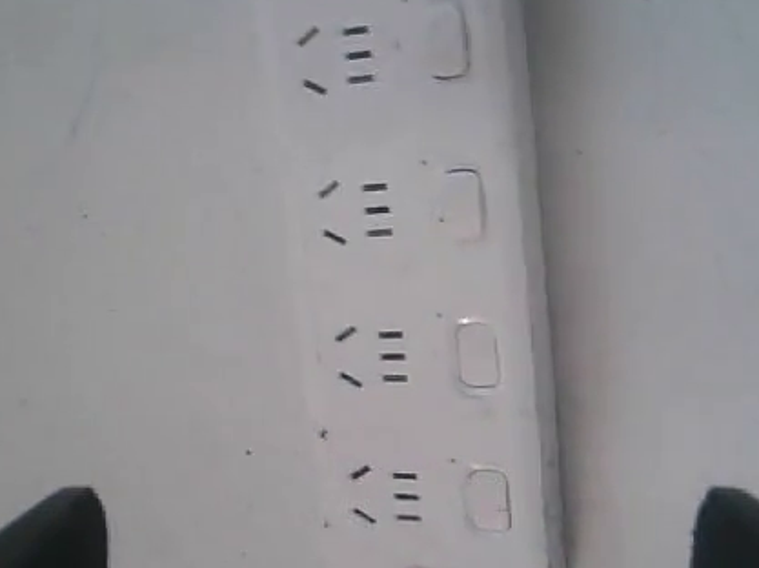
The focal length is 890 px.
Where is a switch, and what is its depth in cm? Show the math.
Location: (488, 490)
Edges: (487, 470), (487, 530)
Apparent size = 530 − 470 = 60 px
Physical size ≈ 1.7 cm
Depth = focal length × physical size ÷ apparent size = 890 × 1.7 ÷ 60 = 25.2 cm
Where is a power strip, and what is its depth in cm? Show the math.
Location: (395, 42)
Edges: (298, 300), (542, 272)
Apparent size = √((542 − 298)² + (300 − 272)²) = 246 px
Physical size ≈ 7.0 cm
Depth = focal length × physical size ÷ apparent size = 890 × 7.0 ÷ 246 = 25.3 cm
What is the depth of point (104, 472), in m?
0.34
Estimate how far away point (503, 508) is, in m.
0.24
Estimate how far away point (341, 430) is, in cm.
25.9
